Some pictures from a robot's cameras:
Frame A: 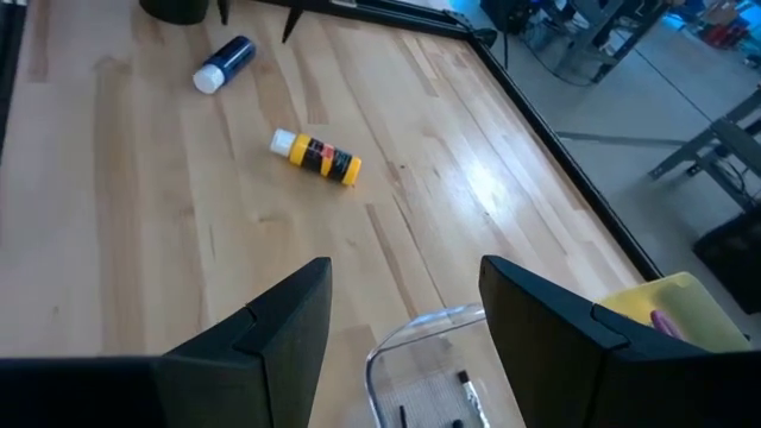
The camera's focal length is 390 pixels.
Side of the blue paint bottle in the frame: left.
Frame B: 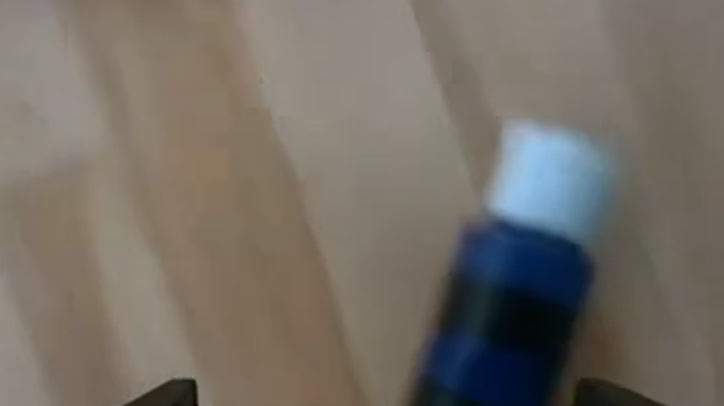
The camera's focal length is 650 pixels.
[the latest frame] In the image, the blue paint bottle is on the right.
